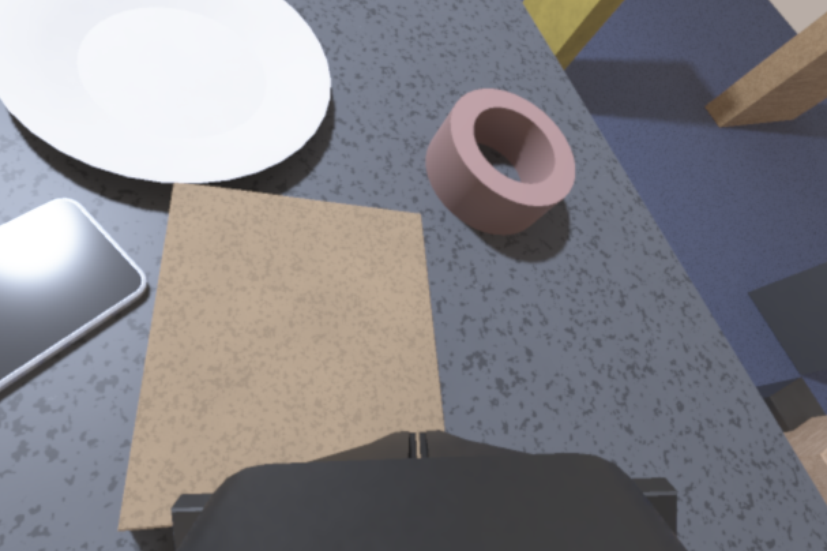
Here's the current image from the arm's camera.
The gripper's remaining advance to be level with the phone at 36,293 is 10.3 cm.
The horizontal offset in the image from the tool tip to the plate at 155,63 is 18.8 cm to the left.
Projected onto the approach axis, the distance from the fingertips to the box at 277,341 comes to 10.3 cm.
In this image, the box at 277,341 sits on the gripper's left.
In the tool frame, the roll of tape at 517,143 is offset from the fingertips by 9.6 cm to the right, 11.8 cm up and 29.8 cm forward.
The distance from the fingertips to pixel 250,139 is 26.2 cm.
